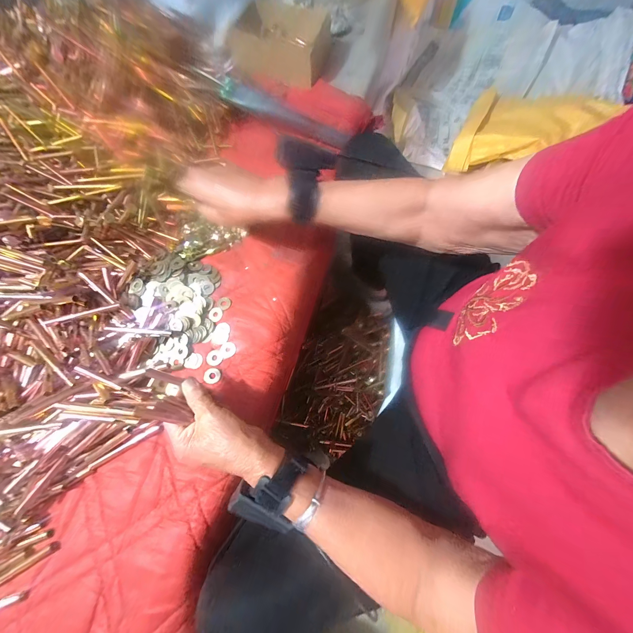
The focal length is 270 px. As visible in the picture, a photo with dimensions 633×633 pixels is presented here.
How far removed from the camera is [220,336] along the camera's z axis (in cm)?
39.3

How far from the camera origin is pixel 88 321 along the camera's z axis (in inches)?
14.78

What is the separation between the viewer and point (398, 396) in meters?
0.425

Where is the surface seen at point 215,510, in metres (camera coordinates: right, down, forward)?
(-0.122, 0.234, 0.322)

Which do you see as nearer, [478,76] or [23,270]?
[23,270]

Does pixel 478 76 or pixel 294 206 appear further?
pixel 478 76

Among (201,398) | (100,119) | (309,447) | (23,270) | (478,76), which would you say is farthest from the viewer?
(478,76)

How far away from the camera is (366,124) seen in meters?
0.565

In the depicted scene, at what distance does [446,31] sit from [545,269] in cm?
141.0

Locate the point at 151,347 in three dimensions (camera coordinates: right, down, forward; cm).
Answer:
(-24.1, 4.5, 39.2)

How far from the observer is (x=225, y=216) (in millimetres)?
344

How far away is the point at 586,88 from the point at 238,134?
5.039 feet

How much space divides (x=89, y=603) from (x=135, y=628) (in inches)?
2.27

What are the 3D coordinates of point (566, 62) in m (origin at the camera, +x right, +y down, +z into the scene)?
(0.986, -1.002, 1.058)

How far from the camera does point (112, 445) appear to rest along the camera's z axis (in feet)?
1.117

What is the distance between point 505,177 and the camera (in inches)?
10.04

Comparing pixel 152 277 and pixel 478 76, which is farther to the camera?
pixel 478 76

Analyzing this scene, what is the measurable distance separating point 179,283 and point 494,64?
4.557 feet

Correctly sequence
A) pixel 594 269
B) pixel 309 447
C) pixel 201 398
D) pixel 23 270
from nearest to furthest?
pixel 594 269, pixel 201 398, pixel 23 270, pixel 309 447

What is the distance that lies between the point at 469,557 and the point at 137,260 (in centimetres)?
56.1

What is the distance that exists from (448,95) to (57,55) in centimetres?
129.2

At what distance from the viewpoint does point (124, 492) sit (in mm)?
329

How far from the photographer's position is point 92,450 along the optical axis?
335mm
